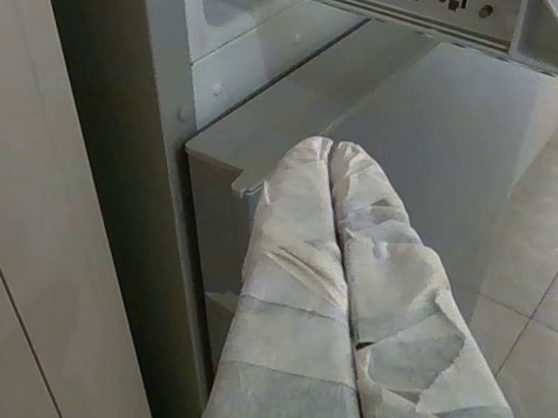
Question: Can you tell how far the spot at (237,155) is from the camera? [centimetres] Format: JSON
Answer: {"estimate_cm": 39.1}

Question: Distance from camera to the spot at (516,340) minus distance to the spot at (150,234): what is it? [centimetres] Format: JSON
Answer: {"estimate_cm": 80.2}

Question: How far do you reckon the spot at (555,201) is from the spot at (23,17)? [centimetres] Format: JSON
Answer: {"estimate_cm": 145.9}

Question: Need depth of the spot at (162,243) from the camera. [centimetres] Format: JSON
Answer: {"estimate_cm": 45.9}

